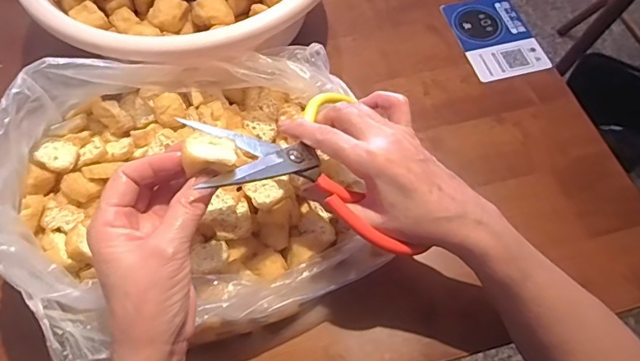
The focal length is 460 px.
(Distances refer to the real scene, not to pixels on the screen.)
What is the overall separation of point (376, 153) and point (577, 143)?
0.946 ft

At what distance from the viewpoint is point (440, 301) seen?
1.376ft

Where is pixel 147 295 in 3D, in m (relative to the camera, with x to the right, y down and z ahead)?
(-0.096, 0.064, 0.255)

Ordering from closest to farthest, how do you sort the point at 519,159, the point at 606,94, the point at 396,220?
the point at 396,220
the point at 519,159
the point at 606,94

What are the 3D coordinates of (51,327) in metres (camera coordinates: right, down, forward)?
(-0.186, 0.102, 0.312)

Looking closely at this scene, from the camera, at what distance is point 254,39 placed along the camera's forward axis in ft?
1.344

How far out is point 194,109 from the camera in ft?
1.356

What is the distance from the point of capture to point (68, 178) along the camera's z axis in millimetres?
365

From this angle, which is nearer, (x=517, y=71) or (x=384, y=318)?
(x=384, y=318)

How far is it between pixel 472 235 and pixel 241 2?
1.052 ft

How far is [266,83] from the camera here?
1.337 ft

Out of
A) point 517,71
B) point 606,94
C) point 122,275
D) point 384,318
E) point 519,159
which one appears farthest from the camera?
point 606,94

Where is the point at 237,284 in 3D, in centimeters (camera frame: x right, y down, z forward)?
(-6.4, 8.1, 36.2)

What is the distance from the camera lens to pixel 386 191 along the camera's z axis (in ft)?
1.075

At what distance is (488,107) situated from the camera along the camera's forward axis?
1.734 feet

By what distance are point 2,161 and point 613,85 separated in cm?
131.4

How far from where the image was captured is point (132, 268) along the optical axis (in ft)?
0.855

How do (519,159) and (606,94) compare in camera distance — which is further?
(606,94)

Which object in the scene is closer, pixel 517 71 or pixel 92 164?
pixel 92 164

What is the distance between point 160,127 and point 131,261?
176 millimetres

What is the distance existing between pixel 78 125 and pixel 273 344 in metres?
0.256

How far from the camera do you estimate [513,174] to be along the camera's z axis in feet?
1.616

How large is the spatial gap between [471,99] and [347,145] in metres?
0.258
